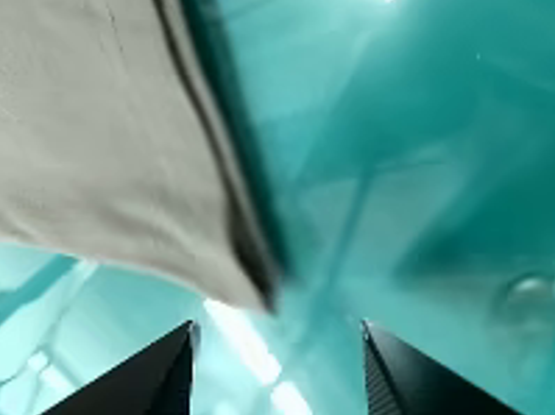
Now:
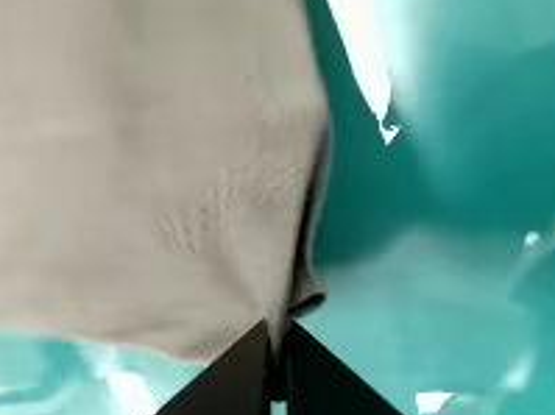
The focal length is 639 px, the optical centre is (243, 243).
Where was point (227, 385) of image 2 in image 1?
on the gripper
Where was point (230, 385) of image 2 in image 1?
on the gripper
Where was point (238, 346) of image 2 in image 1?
on the gripper
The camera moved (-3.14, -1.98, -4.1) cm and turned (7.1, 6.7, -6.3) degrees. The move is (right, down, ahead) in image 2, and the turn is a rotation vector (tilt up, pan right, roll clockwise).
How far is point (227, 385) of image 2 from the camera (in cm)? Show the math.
Same point in image 1: it moves with the camera, so can't triangulate
Estimated depth ≈ 12.5 cm
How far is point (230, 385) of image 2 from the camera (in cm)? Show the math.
Same point in image 1: it moves with the camera, so can't triangulate
Estimated depth ≈ 12.5 cm
